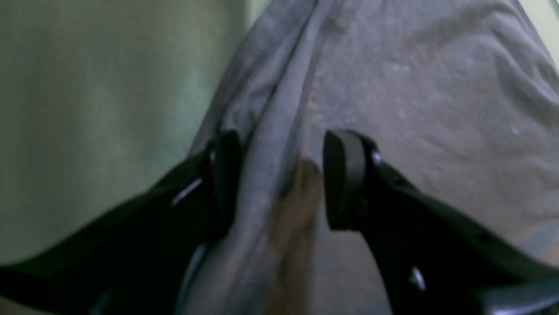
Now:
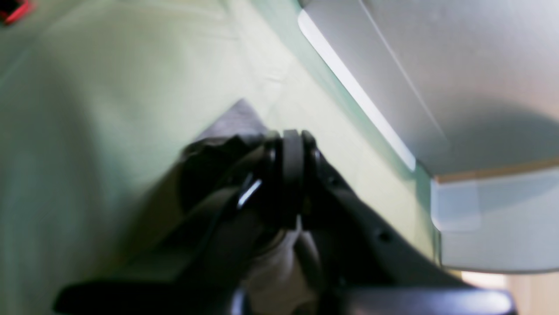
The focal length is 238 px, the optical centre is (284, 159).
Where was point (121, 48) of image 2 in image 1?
out of view
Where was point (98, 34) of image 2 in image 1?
out of view
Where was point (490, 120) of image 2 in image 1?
out of view
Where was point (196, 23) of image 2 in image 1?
out of view
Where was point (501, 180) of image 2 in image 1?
out of view
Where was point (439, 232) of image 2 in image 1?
out of view
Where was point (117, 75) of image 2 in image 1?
out of view
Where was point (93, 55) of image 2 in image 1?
out of view
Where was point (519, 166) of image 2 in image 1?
out of view
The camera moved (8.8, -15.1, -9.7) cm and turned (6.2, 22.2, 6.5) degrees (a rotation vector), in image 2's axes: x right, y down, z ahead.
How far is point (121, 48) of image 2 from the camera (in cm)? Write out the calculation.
Match in image 1: out of view, so can't triangulate
Depth ≈ 25.3 cm
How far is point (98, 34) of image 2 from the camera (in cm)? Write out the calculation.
Match in image 1: out of view, so can't triangulate
Depth ≈ 24.1 cm
